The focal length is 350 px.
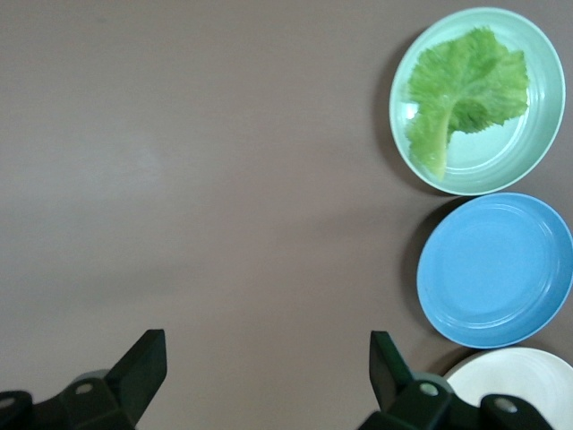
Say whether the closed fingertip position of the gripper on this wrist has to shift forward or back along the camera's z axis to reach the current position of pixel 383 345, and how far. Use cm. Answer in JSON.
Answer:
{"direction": "back", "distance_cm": 3.1}

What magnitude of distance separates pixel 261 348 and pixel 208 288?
106 millimetres

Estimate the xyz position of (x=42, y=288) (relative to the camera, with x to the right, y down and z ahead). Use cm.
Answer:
(-29.9, 8.5, 41.7)

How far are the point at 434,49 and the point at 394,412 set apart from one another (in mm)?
399

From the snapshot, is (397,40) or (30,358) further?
(30,358)

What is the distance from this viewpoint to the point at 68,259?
1.350 feet

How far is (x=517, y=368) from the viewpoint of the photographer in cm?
45.9

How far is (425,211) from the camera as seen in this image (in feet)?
1.398

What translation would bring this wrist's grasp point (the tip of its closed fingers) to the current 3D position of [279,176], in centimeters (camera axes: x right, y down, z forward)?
(-0.1, -11.2, 24.4)

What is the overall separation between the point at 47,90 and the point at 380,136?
1.232 ft

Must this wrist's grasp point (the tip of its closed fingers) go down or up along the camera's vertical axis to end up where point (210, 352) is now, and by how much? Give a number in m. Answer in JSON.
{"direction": "down", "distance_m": 0.109}

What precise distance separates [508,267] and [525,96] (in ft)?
0.670

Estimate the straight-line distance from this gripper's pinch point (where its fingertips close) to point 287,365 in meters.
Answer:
0.318

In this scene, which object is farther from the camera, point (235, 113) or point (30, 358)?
point (30, 358)

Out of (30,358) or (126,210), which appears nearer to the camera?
(126,210)

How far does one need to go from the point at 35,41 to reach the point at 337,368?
52.0 centimetres

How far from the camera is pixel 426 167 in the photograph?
393 mm

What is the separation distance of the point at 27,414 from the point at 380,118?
394 millimetres

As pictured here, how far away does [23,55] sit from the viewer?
37.1 cm

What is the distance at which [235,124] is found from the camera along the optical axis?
0.395 metres

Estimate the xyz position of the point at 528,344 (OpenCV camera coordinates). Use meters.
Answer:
(0.323, 0.169, 0.464)

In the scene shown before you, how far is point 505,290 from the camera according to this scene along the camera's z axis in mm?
439

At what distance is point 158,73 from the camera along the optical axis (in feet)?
1.249

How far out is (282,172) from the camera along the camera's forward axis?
408mm

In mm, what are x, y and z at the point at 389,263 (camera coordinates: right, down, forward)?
(126, 56, 436)
